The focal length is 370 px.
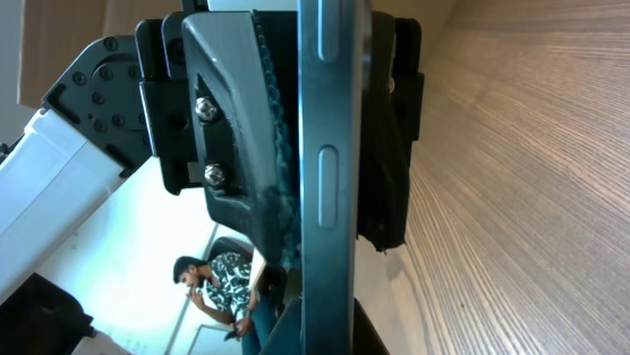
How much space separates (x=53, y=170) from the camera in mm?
221

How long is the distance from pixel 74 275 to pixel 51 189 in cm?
287.0

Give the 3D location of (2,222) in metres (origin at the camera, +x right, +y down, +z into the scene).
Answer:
(-0.194, 0.028, 0.234)

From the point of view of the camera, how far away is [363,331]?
7.1 cm

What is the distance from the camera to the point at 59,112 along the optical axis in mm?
202

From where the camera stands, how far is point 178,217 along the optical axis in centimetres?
247.8

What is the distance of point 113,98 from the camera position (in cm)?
19.3

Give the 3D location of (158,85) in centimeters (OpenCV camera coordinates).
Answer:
(-5.7, -3.3, 13.5)

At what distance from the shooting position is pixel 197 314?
274.7cm

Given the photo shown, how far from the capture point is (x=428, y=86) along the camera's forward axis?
657 millimetres

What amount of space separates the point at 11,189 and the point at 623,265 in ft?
1.33

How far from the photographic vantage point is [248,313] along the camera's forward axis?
2222mm

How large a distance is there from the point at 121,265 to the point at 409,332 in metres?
2.60

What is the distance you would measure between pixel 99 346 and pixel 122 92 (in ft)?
0.79

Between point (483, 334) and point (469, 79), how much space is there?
1.173ft

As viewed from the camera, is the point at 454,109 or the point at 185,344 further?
the point at 185,344

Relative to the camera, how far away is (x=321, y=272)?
2.28 inches

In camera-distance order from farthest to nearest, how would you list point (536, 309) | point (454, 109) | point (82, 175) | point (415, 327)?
point (454, 109) > point (415, 327) > point (536, 309) > point (82, 175)

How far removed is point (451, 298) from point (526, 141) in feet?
0.62

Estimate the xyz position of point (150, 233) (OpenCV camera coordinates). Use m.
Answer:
(-1.109, 0.375, 2.510)

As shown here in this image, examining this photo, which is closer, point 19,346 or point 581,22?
point 19,346

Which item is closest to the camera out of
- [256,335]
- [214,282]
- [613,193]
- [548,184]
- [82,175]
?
[82,175]

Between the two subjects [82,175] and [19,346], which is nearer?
[82,175]
